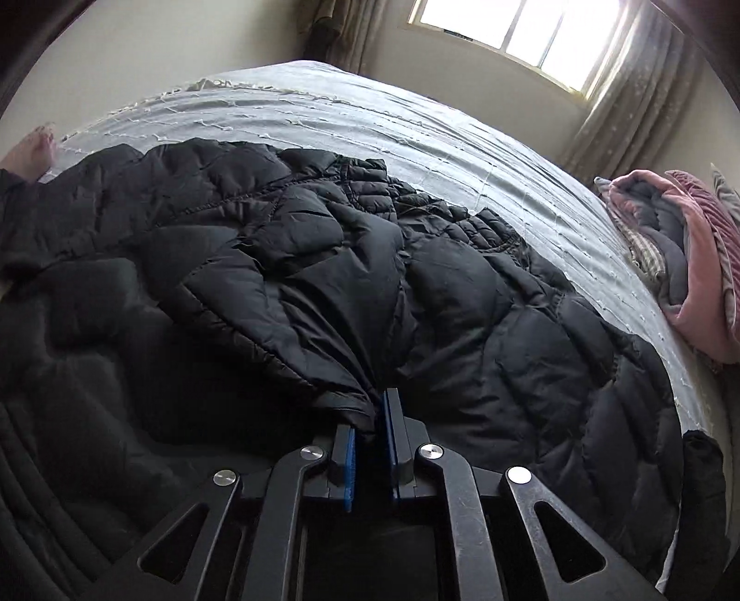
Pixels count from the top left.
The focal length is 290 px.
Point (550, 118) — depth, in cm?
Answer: Looks like 141 cm.
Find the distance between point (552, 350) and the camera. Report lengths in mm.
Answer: Somewhere near 147 mm.
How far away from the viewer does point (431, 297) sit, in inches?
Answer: That's 6 in.
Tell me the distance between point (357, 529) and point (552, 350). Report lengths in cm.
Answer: ~14 cm
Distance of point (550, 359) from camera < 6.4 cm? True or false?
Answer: False
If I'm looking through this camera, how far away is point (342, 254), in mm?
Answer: 131 mm from the camera.
